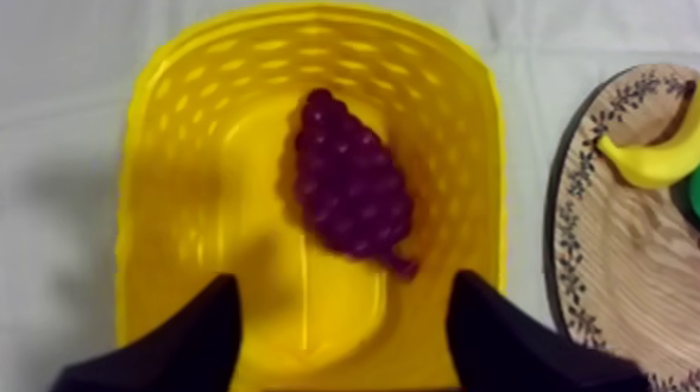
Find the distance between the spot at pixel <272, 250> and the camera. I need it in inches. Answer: 12.6 inches
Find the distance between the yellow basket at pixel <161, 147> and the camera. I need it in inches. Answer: 9.8 inches
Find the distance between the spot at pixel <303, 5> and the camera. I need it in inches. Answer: 8.8 inches
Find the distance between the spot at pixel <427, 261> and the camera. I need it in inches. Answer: 11.8 inches
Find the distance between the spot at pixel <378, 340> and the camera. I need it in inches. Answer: 12.4 inches
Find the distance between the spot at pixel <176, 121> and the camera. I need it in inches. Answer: 10.3 inches
